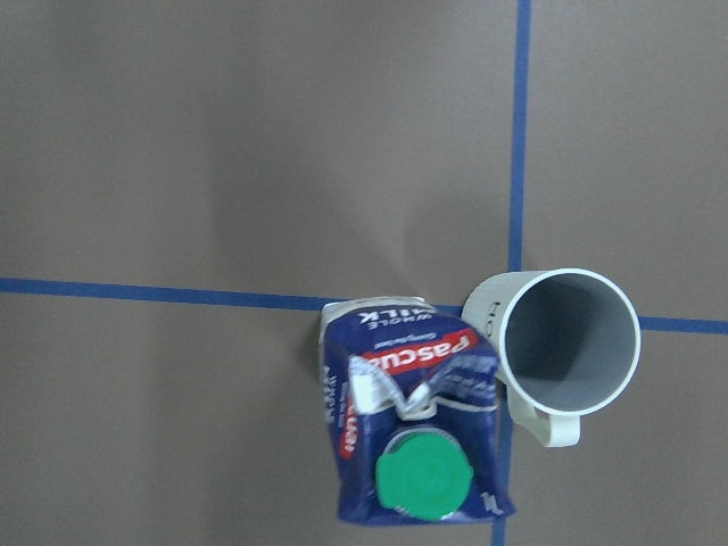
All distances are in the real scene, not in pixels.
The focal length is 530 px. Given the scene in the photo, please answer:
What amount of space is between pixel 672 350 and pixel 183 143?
0.389 m

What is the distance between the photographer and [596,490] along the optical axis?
0.396 meters

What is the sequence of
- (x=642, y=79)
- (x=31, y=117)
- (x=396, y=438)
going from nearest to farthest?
(x=396, y=438) → (x=31, y=117) → (x=642, y=79)

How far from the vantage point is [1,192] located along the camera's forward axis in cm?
36.6

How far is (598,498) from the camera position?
1.300 ft

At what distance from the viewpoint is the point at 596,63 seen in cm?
38.7

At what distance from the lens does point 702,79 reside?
0.392 m

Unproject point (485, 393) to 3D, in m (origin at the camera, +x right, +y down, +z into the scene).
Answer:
(0.044, 0.043, 0.195)

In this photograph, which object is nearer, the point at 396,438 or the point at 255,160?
the point at 396,438

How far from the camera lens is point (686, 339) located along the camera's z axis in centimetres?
39.7

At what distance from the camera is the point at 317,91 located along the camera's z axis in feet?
1.234

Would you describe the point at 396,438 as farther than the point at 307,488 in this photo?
No

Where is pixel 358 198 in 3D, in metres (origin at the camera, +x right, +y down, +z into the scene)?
(-0.004, -0.056, 0.380)

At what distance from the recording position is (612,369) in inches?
12.19

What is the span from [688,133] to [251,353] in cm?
36.1

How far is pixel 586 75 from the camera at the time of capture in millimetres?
387

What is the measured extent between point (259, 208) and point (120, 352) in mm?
141

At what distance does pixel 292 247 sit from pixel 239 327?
6.8 centimetres

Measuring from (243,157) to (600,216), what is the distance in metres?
0.263

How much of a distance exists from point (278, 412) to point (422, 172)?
202 millimetres

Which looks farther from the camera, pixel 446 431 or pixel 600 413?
pixel 600 413

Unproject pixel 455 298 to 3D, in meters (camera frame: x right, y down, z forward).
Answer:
(0.066, 0.016, 0.386)

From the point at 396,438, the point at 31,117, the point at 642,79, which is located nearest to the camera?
the point at 396,438
